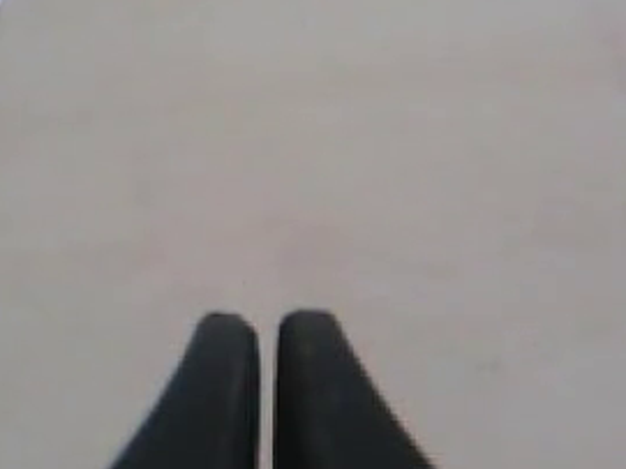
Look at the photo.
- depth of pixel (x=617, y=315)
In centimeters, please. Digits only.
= 37.1
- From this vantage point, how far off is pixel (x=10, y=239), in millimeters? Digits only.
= 434
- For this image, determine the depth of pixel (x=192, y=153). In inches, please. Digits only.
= 18.0
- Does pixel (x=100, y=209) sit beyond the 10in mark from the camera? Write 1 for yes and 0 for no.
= 1
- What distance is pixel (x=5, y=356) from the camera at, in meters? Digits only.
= 0.391
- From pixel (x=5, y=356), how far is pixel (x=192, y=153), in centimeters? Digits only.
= 11.3
